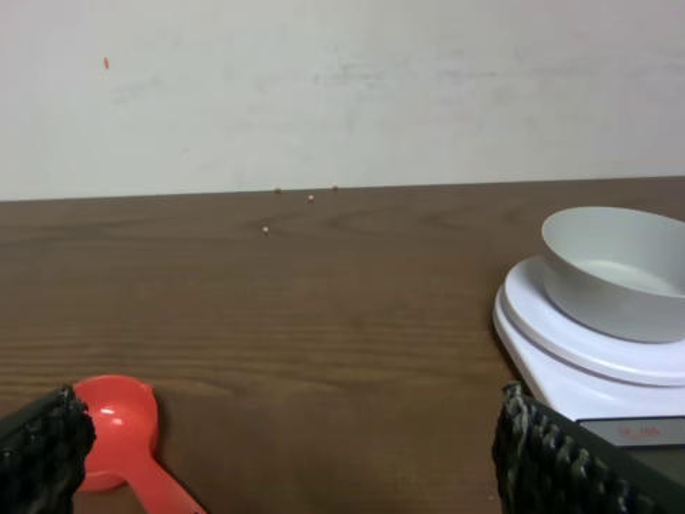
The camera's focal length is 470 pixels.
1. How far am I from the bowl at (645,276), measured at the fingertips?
It's 366mm.
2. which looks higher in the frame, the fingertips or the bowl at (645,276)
In the frame, the bowl at (645,276) appears higher than the fingertips.
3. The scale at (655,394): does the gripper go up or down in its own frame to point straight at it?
It's down in the gripper's frame.
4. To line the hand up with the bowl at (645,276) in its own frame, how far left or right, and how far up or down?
You'd move 264mm to the right and 93mm down.
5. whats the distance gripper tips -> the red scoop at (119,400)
Around 225mm to the red scoop at (119,400).
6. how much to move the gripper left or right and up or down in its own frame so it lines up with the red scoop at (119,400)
Move 109mm to the left and 132mm down.
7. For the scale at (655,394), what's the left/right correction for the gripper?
About 217mm to the right, I think.
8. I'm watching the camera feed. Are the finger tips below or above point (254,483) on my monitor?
In the picture, the finger tips are above point (254,483).
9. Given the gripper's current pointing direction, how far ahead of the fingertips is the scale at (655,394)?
142mm in the pointing direction.
